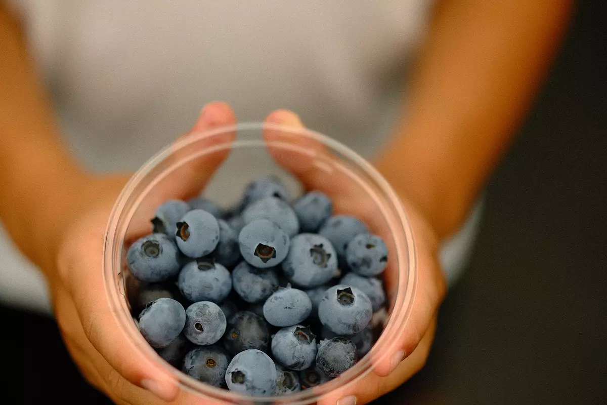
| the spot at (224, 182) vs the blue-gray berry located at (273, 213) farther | The spot at (224, 182) |
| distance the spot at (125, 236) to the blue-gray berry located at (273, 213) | 1.8 in |
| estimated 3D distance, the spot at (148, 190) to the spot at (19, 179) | 3.7 in |
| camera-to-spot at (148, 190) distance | 9.9 in |
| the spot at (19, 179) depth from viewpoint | 12.5 in |
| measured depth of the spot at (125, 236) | 9.4 in |
